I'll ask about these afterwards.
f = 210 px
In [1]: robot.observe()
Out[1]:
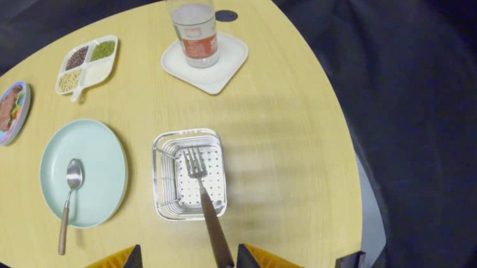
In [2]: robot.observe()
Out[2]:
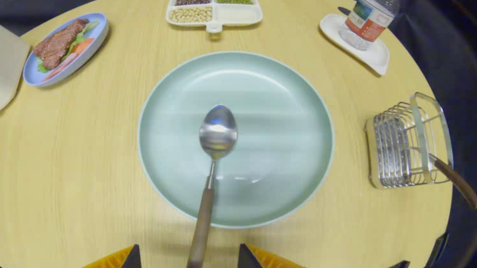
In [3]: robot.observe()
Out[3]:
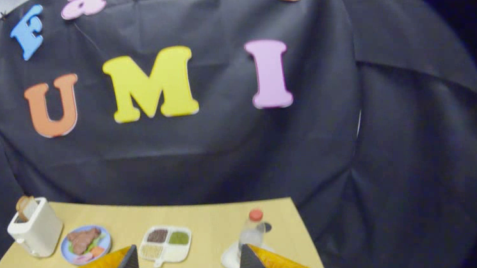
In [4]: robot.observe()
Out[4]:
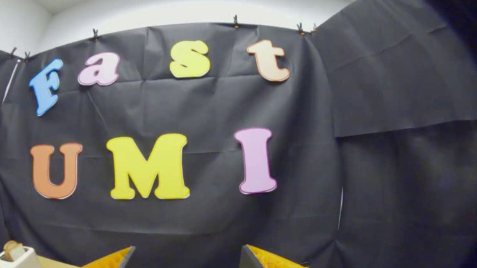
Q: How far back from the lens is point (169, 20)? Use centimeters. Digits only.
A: 93.4
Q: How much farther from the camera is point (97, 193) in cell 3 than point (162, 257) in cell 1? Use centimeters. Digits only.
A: 51.6
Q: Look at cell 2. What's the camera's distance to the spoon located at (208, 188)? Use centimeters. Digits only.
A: 18.0
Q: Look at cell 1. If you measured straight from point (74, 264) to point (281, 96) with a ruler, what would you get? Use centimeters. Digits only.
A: 51.7
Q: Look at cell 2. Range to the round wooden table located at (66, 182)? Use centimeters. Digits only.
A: 19.0
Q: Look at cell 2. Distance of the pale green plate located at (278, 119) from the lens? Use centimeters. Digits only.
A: 22.7
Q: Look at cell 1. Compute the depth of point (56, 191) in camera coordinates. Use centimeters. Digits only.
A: 24.9
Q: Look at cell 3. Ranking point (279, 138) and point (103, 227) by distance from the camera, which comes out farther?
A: point (279, 138)
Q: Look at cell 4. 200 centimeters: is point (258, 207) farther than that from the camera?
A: No.
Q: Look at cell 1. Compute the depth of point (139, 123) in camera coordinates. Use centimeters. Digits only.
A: 30.7
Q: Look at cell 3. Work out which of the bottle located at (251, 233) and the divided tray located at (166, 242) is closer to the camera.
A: bottle
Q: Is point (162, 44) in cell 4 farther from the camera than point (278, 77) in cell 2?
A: Yes.
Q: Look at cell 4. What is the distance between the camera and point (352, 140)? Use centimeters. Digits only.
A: 87.2
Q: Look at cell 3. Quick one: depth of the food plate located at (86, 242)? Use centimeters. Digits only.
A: 42.6
